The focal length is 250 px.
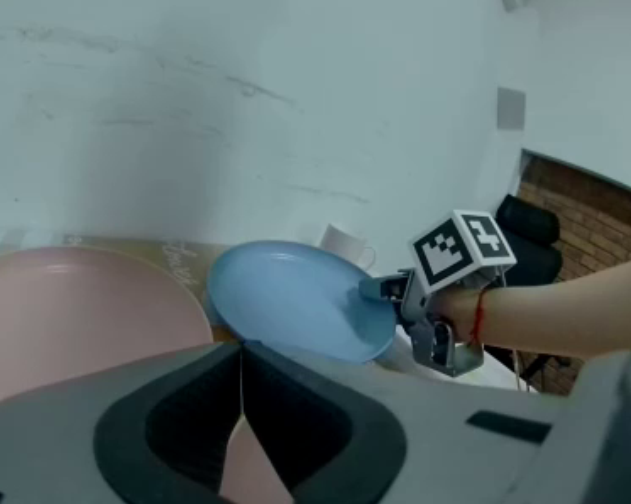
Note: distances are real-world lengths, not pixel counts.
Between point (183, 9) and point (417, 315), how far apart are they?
0.50m

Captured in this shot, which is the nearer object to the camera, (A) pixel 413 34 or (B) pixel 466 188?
(A) pixel 413 34

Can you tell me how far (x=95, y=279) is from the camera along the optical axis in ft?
0.67

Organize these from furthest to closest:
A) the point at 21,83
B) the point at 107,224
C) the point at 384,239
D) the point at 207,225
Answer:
the point at 384,239 > the point at 207,225 > the point at 107,224 > the point at 21,83

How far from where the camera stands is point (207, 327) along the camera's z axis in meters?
0.21

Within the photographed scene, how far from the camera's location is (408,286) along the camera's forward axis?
29.0 centimetres

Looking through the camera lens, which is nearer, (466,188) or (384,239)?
(384,239)

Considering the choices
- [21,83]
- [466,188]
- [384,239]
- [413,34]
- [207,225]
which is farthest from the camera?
[466,188]

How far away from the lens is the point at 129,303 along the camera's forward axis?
211 mm

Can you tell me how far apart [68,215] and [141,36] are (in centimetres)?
28.8

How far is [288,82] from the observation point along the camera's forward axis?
39.6 cm

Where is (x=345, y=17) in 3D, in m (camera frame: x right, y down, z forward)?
(0.094, -0.457, 0.405)

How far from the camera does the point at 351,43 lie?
0.44m

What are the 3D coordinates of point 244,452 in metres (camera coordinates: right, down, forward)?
(-0.043, 0.153, 0.165)

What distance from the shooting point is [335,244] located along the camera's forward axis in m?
0.50

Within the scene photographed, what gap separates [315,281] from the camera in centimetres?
39.2

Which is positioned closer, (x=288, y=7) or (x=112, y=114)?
(x=112, y=114)

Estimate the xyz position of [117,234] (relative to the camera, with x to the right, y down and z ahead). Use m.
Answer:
(-0.306, -0.022, 0.320)

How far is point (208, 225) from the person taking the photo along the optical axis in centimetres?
42.5

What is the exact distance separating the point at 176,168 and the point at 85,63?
20.6cm

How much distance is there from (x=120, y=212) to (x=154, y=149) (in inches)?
4.48

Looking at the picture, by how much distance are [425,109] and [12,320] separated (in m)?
0.97

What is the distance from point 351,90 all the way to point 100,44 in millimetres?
473
